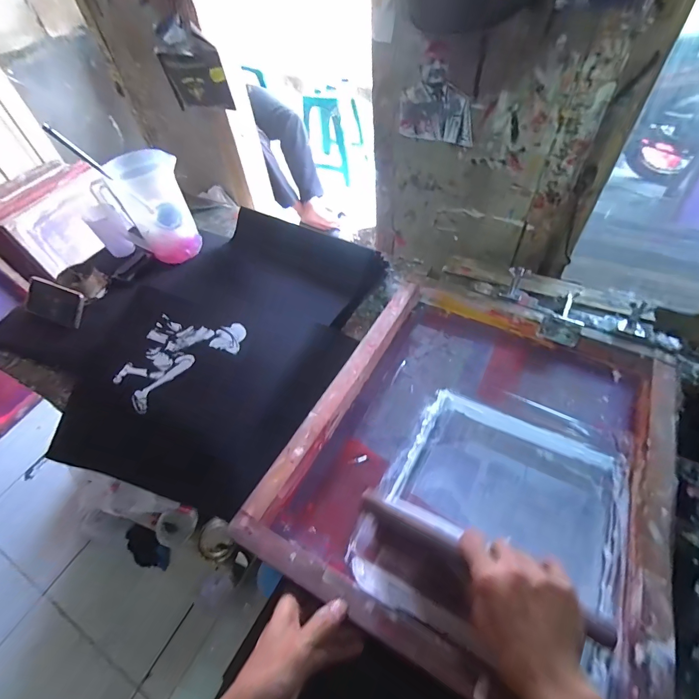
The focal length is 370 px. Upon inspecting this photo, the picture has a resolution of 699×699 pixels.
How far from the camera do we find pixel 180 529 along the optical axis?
102.5 cm

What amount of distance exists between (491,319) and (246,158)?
2.645 feet

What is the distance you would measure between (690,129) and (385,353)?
7.990 ft

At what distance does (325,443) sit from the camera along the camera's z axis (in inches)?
21.42

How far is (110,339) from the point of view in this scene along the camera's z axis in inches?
27.32

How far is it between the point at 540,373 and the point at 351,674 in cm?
52.5

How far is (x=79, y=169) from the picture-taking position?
4.954ft

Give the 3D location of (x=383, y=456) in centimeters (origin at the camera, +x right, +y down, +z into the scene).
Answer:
(4.9, 15.6, 53.5)

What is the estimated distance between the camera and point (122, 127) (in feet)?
6.151

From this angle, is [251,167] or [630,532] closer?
[630,532]

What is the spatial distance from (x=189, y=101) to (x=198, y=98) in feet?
0.164

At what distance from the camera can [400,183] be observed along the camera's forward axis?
2.624 feet

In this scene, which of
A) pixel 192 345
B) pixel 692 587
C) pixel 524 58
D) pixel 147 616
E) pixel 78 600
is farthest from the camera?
pixel 78 600

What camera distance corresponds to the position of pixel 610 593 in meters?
0.413

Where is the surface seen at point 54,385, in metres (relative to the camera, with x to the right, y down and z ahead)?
(-0.589, 0.071, 0.732)

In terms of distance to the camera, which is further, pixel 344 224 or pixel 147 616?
pixel 344 224

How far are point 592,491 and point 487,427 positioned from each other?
0.497ft

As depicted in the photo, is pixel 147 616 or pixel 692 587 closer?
pixel 692 587

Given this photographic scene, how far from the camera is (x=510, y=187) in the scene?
0.699m

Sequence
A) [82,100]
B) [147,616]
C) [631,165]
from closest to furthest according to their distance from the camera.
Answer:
[147,616], [82,100], [631,165]

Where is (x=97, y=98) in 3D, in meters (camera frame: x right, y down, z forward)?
(-1.179, -1.172, 1.716)

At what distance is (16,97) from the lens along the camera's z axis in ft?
4.592

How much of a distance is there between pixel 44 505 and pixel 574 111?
180.4 centimetres
